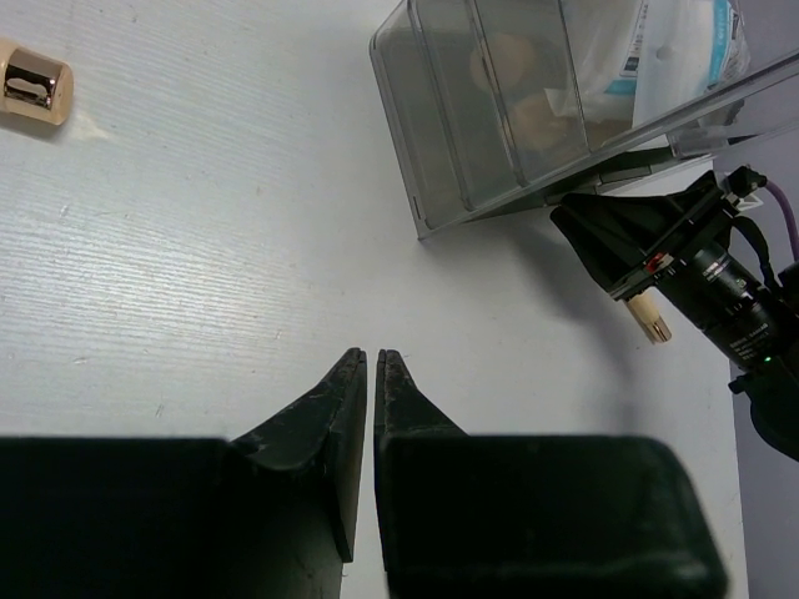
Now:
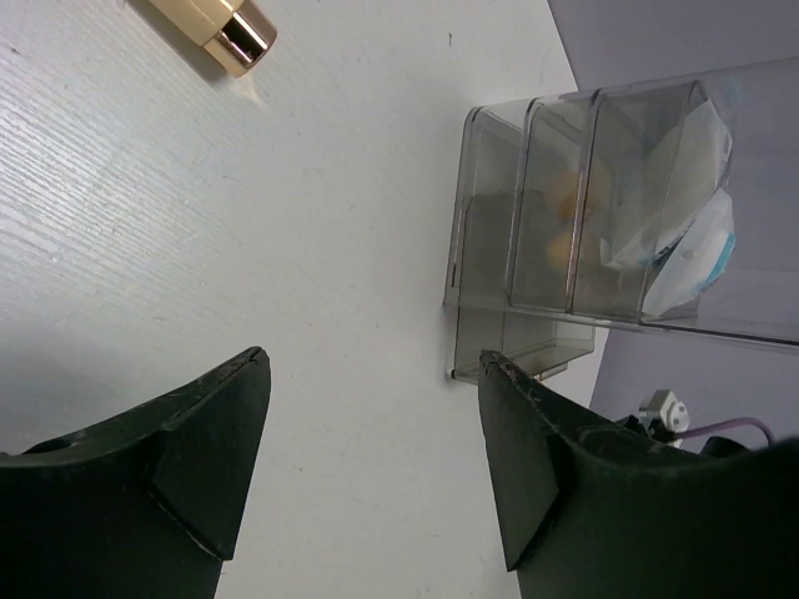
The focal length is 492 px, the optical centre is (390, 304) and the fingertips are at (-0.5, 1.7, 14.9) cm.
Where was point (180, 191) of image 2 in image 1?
[56, 243]
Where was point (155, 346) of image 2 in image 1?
[87, 384]
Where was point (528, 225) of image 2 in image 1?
[469, 114]
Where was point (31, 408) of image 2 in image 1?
out of view
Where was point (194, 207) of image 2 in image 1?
[76, 252]
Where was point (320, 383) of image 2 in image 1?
[294, 369]
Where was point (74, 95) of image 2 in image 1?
out of view
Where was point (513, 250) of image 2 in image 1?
[453, 153]
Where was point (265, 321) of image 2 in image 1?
[200, 328]
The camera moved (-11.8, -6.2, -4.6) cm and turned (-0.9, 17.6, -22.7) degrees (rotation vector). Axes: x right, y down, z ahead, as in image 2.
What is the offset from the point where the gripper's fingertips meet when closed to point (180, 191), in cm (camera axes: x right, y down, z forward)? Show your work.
Same point in image 1: (56, 243)
Lens distortion: small
Corrected for the turn = (56, 243) rotated by (0.9, -17.6, 22.7) degrees = (-155, 15)
Disparity in x = -155 - 180 = -335 px
Pixels from centre = -155 - 390 = -545 px
Depth = (focal length * move right - pixels from centre * move ahead) / disparity = (492 * (-11.8) - (-545) * (-4.6)) / (-335) = (-5805.6 - 2507) / (-335) = -8312.6 / (-335) = 24.8 cm
Right of the camera = (x - centre x) * depth / focal length = (180 - 390) * 24.8 / 492 = -10.6 cm
Down from the camera = (y - centre y) * depth / focal length = (191 - 304) * 24.8 / 492 = -5.7 cm
Offset = (right, down, depth) - fingertips = (-10.6, -5.7, 24.8) - (-0.5, 1.7, 14.9) = (-10.1, -7.4, 9.9) cm
Would closing now pinch that exact spot? no
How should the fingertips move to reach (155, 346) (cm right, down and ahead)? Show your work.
Same point in image 1: (87, 384)
Lens distortion: small
Corrected for the turn = (87, 384) rotated by (0.9, -17.6, 22.7) degrees = (-186, 203)
Disparity in x = -186 - 155 = -341 px
Pixels from centre = -186 - 390 = -576 px
Depth = (focal length * move right - pixels from centre * move ahead) / disparity = (492 * (-11.8) - (-576) * (-4.6)) / (-341) = (-5805.6 - 2649.6) / (-341) = -8455.2 / (-341) = 24.8 cm
Right of the camera = (x - centre x) * depth / focal length = (155 - 390) * 24.8 / 492 = -11.8 cm
Down from the camera = (y - centre y) * depth / focal length = (346 - 304) * 24.8 / 492 = 2.1 cm
Offset = (right, down, depth) - fingertips = (-11.8, 2.1, 24.8) - (-0.5, 1.7, 14.9) = (-11.3, 0.4, 9.9) cm
Would closing now pinch that exact spot? no
